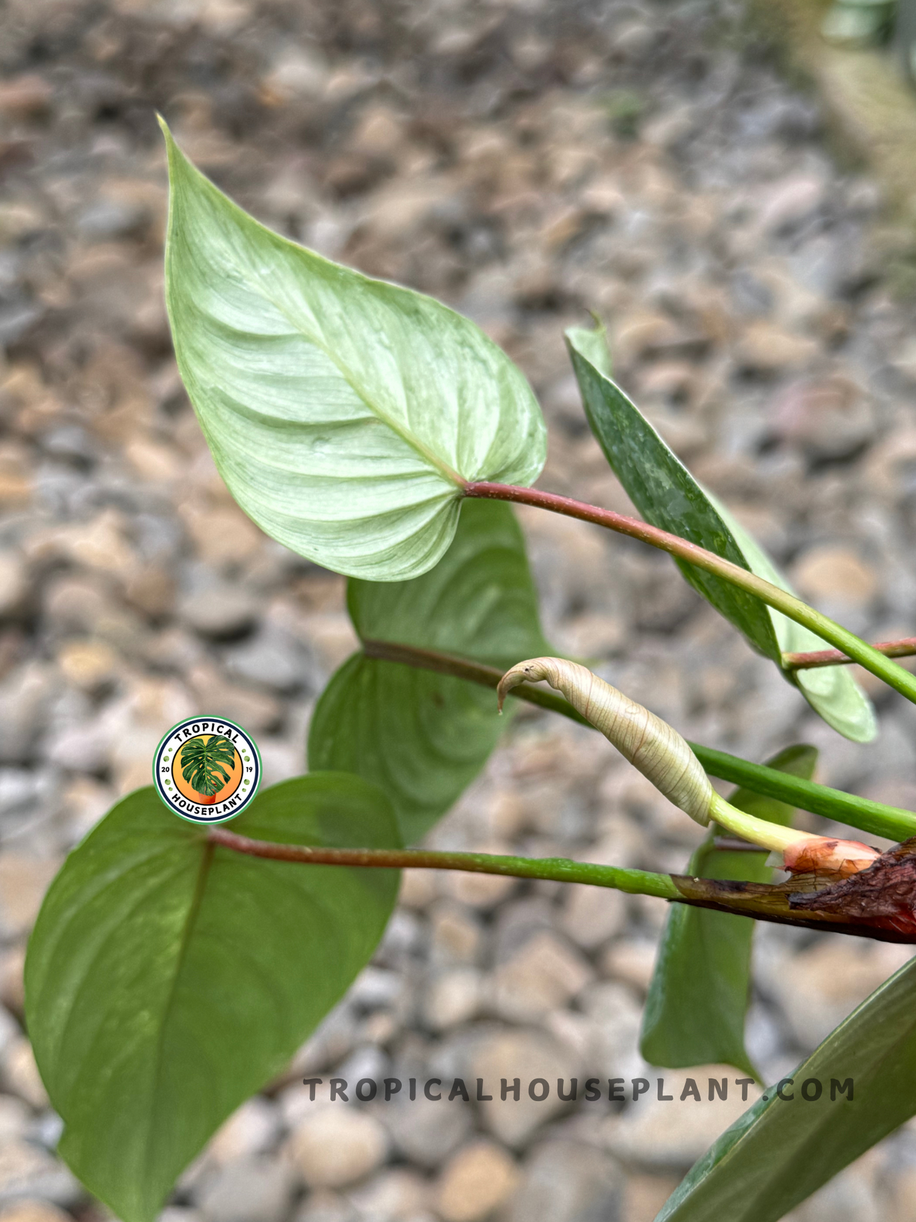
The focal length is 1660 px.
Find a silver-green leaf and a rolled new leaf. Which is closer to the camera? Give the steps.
Silver-green leaf: at (335, 392), depth ≈ 42.5 cm
Rolled new leaf: at (624, 731), depth ≈ 35.9 cm
Depths: 35.9 < 42.5
Closer to the camera: rolled new leaf
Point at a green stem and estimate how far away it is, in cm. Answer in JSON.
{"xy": [457, 860], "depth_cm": 38.6}
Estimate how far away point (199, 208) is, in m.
0.405
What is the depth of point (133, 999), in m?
0.440
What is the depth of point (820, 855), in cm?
36.1
